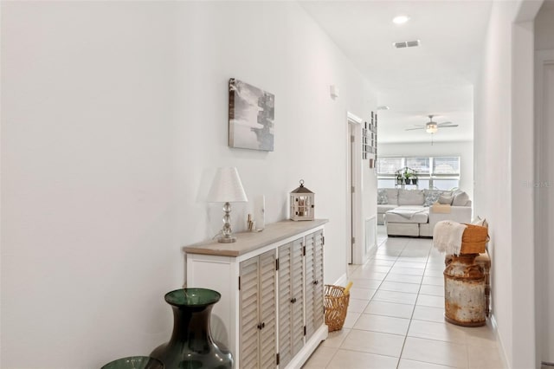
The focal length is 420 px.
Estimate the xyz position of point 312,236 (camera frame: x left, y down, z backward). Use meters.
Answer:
(-0.24, 0.37, -2.92)

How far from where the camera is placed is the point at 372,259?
20.8 ft

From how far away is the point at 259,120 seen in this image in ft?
9.04

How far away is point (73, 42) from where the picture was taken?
1.47 m

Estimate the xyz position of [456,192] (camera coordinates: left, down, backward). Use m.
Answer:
(-3.90, 0.18, -9.08)

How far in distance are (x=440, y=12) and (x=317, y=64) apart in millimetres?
1162

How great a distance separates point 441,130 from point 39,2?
38.9 ft

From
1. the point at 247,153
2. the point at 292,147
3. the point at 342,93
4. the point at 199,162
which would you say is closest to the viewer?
the point at 199,162

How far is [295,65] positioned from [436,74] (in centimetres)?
323

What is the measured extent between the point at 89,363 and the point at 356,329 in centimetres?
237

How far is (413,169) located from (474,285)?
11.4 metres

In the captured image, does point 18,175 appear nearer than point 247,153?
Yes

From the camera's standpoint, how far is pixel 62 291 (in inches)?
56.5

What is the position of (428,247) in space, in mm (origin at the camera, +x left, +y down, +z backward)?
(-2703, 1123, -7484)

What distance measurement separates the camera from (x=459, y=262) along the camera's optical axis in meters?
3.54

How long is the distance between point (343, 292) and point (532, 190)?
1.66 metres

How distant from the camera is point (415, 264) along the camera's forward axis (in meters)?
5.99

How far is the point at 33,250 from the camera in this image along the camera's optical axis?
4.37ft

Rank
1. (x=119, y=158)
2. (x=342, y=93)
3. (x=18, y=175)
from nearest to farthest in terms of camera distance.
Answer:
(x=18, y=175) < (x=119, y=158) < (x=342, y=93)

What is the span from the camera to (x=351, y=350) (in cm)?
302

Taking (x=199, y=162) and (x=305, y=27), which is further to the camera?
(x=305, y=27)

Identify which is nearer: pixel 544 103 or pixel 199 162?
pixel 199 162

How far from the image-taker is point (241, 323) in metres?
1.98
